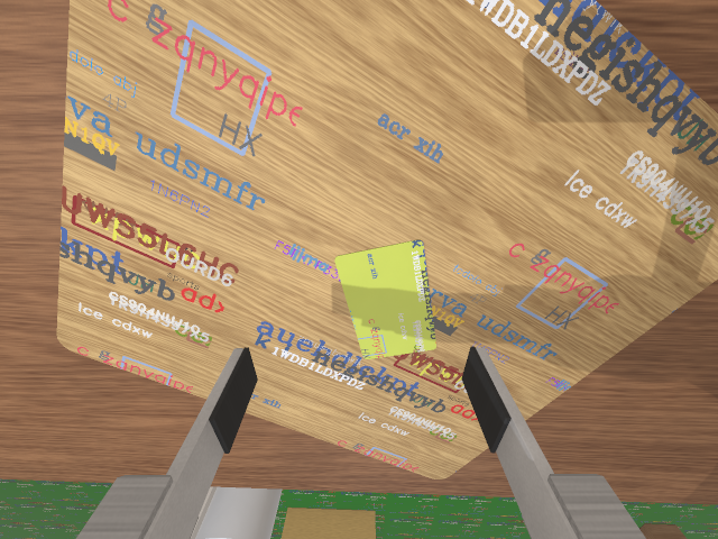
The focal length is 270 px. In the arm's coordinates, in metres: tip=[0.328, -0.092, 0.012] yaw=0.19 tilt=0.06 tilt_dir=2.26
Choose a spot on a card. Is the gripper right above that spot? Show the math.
Card: at (388, 299)
Where the gripper would land: (361, 294)
Error right in the image ≈ 0.017 m
Error up in the image ≈ -0.004 m
Image right, in the arm's axes = (cos(yaw), sin(yaw)) = (cos(0.19), sin(0.19)) = (0.982, 0.189)
Image up, in the arm's axes = (-sin(yaw), cos(yaw)) = (-0.189, 0.982)
Move = error right × image right + error up × image up = 0.017 × (0.982, 0.189) + (-0.004) × (-0.189, 0.982) = (0.017, -0.001) m
Target = tip + move = (0.328, -0.092) + (0.017, -0.001) = (0.345, -0.093) m
Distance to move = √(0.017² + (-0.001)²) = 0.017 m
Lined up (within 0.02 m)? 0.017 < 0.02, so yes
